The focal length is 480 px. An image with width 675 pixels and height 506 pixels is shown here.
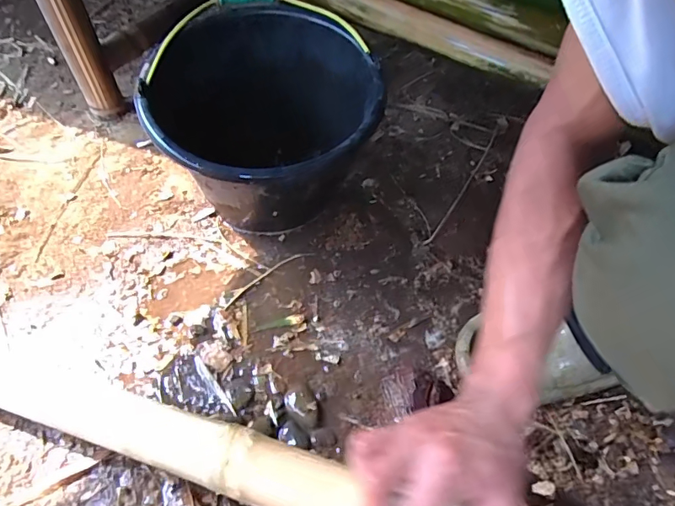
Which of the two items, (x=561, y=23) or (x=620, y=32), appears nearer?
(x=620, y=32)

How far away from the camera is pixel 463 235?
25.56 inches

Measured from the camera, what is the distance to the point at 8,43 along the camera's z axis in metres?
0.924

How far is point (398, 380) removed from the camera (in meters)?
0.475

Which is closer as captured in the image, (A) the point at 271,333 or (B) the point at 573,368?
(B) the point at 573,368

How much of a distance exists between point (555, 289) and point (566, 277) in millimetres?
12

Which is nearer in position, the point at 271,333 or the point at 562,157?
the point at 562,157

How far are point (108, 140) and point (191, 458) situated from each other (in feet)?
1.856

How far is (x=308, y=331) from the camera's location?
0.566m

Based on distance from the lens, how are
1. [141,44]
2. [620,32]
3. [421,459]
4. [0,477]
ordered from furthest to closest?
[141,44] → [0,477] → [421,459] → [620,32]

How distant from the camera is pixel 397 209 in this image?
2.228ft

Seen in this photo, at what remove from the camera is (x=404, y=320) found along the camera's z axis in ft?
1.886

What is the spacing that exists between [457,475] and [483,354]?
9.8cm

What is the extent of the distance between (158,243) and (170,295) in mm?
85

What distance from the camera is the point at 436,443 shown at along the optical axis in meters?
0.336

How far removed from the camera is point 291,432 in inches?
19.21

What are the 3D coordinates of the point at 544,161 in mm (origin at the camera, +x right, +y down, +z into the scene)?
(156, -70, 367)

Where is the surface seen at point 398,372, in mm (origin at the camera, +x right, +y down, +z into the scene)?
(59, 118, 483)

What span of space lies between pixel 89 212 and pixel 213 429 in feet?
1.365

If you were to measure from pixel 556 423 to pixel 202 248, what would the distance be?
457 millimetres

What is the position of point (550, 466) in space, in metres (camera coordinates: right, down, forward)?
(0.201, 0.202, 0.476)

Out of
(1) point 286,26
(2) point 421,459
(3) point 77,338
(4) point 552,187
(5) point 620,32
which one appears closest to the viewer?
(5) point 620,32

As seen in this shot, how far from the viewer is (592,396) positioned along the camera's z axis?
19.99 inches
